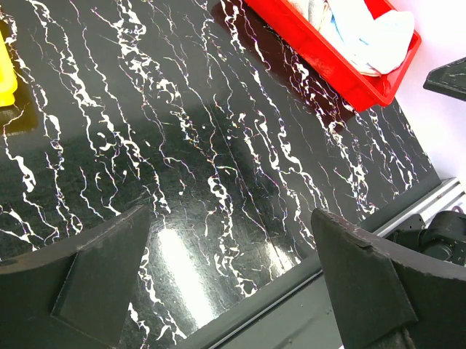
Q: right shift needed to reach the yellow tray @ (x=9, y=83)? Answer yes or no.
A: no
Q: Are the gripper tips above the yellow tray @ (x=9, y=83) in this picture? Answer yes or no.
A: No.
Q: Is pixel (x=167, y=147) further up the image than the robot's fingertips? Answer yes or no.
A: Yes.
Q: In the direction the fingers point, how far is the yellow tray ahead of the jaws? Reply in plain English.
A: Around 22.6 centimeters to go.
